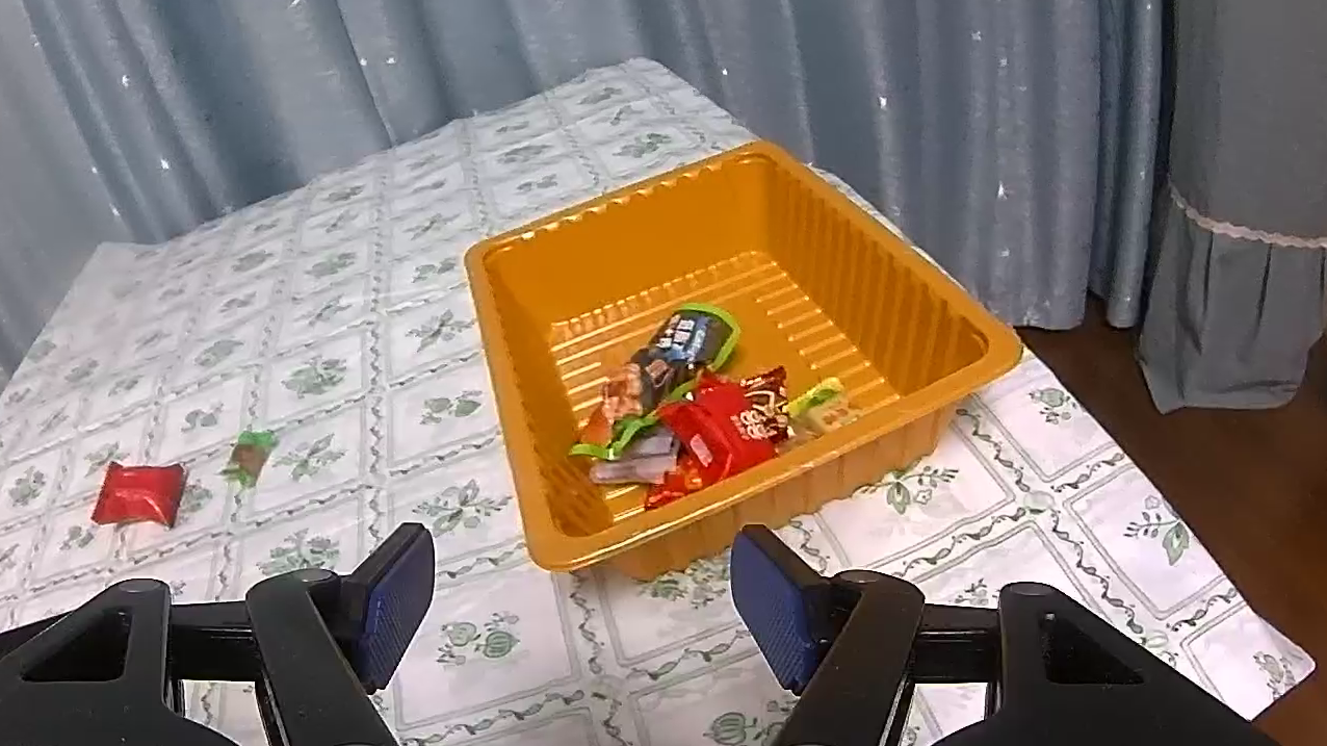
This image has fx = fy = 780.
Compared with the orange tray at (743, 232), the red packet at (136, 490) sits to the left in the photo.
The vertical direction in the picture that takes the red packet to the orange tray at (743, 232) is up.
